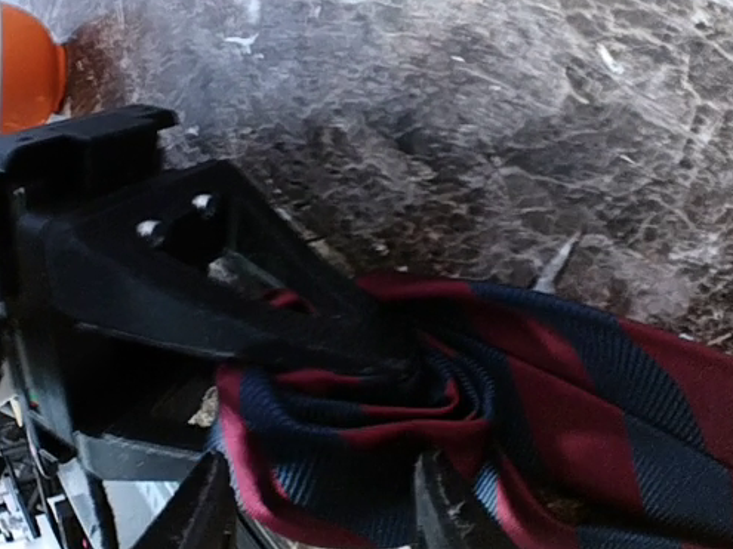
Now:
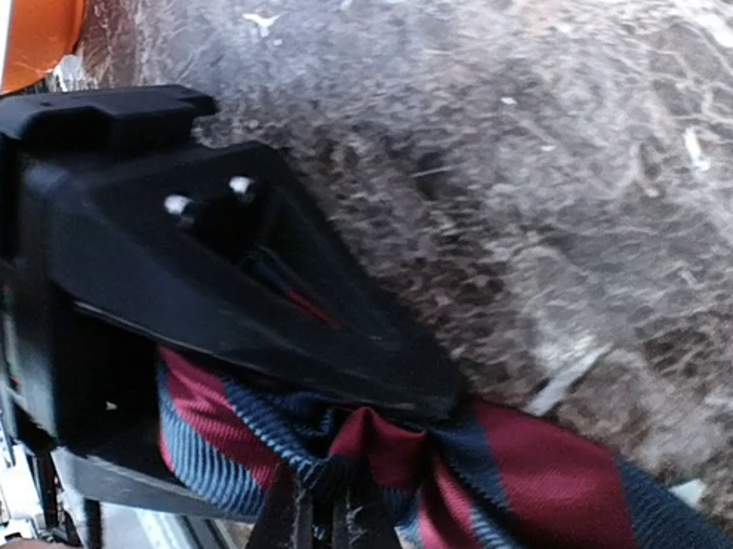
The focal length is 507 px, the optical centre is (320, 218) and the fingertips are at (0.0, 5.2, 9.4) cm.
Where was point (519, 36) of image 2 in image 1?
[459, 7]
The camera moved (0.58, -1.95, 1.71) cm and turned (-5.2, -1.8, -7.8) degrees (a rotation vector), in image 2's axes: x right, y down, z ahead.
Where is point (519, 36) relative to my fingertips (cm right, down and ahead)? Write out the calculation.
Same point in image 1: (459, 7)
Lens distortion: large, but it mostly cancels out here
Without the rotation = (459, 7) rotated by (5.2, 1.8, 7.8) degrees = (515, -28)
Disparity in y = -28 - 36 = -64 px
Pixels from centre = -28 - 218 = -246 px
Depth = (focal length * move down - pixels from centre * move ahead) / disparity = (507 * (-1.95) - (-246) * 1.71) / (-64) = (-988.65 - (-420.66)) / (-64) = -567.99 / (-64) = 8.9 cm
Right of the camera: about 3.8 cm
Down from the camera: about -3.5 cm
Offset = (right, down, depth) - fingertips = (3.8, -3.5, 8.9) - (0.0, 5.2, 9.4) = (3.8, -8.7, -0.5) cm
Is that point where the fingertips would close? no
